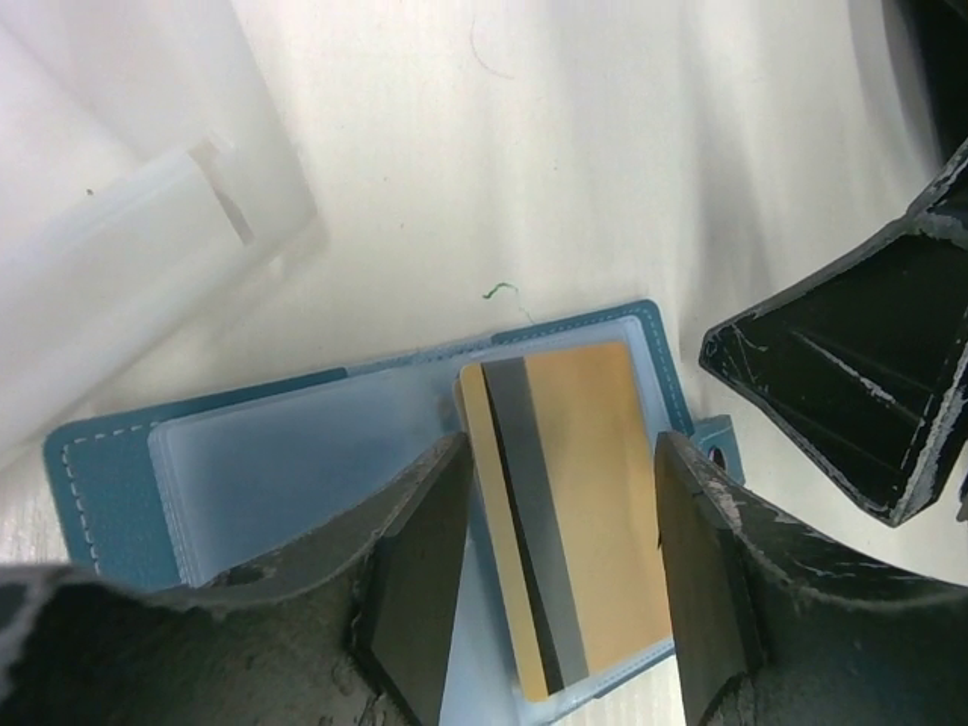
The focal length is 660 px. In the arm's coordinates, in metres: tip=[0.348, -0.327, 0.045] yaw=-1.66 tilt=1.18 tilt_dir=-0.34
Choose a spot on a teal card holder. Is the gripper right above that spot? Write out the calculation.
Teal card holder: at (109, 477)
Where the gripper would land: (517, 455)
Gap right in the picture ~ -0.087 m
Gap up in the picture ~ -0.009 m
Picture right, in the arm's axes = (cos(yaw), sin(yaw)) = (cos(-1.66), sin(-1.66)) = (-0.089, -0.996)
Picture up, in the arm's axes = (-sin(yaw), cos(yaw)) = (0.996, -0.089)
Move = gap right * picture right + gap up * picture up = -0.087 * (-0.089, -0.996) + (-0.009) * (0.996, -0.089) = (-0.001, 0.087) m
Target = tip + move = (0.348, -0.327) + (-0.001, 0.087) = (0.347, -0.240) m
Distance to move = sqrt((-0.001)**2 + 0.087**2) = 0.087 m
Lined up (within 0.02 m)? 0.087 >= 0.02, so no
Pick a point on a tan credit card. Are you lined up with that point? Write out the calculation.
Tan credit card: at (593, 484)
Where the gripper would land: (517, 455)
Gap right in the picture ~ 0.024 m
Gap up in the picture ~ -0.007 m
Picture right, in the arm's axes = (cos(yaw), sin(yaw)) = (cos(-1.66), sin(-1.66)) = (-0.089, -0.996)
Picture up, in the arm's axes = (-sin(yaw), cos(yaw)) = (0.996, -0.089)
Move = gap right * picture right + gap up * picture up = 0.024 * (-0.089, -0.996) + (-0.007) * (0.996, -0.089) = (-0.009, -0.023) m
Target = tip + move = (0.348, -0.327) + (-0.009, -0.023) = (0.339, -0.350) m
Distance to move = sqrt((-0.009)**2 + (-0.023)**2) = 0.025 m
Lined up (within 0.02 m)? 0.025 >= 0.02, so no
